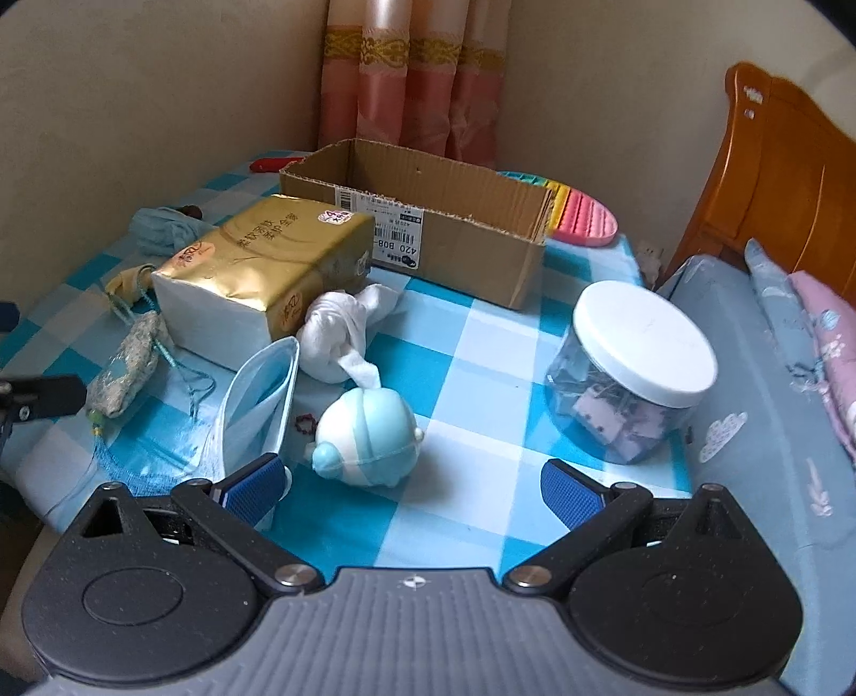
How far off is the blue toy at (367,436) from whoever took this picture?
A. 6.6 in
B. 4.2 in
A.

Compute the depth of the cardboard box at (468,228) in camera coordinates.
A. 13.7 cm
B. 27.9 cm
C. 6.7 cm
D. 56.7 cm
B.

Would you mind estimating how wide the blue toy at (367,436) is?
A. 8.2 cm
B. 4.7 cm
B.

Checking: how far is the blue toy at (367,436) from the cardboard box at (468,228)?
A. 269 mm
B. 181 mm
B.

